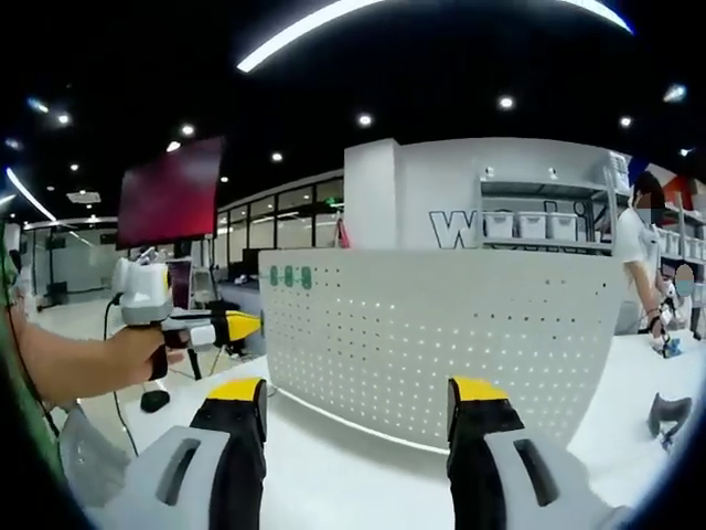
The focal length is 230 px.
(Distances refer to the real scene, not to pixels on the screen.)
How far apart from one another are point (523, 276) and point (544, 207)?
2.627 metres

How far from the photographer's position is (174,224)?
59.2 centimetres

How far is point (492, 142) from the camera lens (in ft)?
7.082

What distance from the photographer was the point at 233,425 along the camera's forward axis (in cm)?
6.4

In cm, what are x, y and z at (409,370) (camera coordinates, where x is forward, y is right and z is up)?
(35.1, 8.6, -15.9)

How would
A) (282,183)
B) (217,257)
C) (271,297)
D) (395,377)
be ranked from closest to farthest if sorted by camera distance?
(395,377), (271,297), (282,183), (217,257)

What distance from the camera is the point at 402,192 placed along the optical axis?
9.031ft

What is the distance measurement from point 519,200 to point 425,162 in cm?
124.9

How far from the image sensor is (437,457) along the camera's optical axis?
1.017 feet

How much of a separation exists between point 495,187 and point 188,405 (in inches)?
102.64

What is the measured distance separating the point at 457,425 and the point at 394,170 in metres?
2.836

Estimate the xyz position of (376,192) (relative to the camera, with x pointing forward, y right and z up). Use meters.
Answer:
(2.698, 0.241, 0.968)

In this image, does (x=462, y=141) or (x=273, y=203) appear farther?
(x=273, y=203)

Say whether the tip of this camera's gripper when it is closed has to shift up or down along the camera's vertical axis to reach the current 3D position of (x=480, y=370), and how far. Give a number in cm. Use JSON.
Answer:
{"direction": "down", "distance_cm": 8.9}

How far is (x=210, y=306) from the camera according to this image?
7.719 ft

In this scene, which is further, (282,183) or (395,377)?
(282,183)

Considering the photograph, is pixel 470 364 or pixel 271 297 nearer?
pixel 470 364

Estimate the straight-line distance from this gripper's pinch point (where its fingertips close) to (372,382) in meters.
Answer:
0.300

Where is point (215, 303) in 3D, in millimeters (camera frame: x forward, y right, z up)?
(2404, -1682, -360)

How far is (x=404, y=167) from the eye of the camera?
108.98 inches

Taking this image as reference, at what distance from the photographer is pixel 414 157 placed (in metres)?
2.691

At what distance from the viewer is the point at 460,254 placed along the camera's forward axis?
298mm

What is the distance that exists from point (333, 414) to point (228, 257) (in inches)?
223.69

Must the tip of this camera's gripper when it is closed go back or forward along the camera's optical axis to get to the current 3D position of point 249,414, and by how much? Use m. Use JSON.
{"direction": "back", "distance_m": 0.053}

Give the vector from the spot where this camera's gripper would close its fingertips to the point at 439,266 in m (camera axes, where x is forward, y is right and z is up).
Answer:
(0.187, 0.105, 0.064)

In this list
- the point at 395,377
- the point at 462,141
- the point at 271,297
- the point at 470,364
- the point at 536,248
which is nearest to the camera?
the point at 470,364

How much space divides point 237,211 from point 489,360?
6038 millimetres
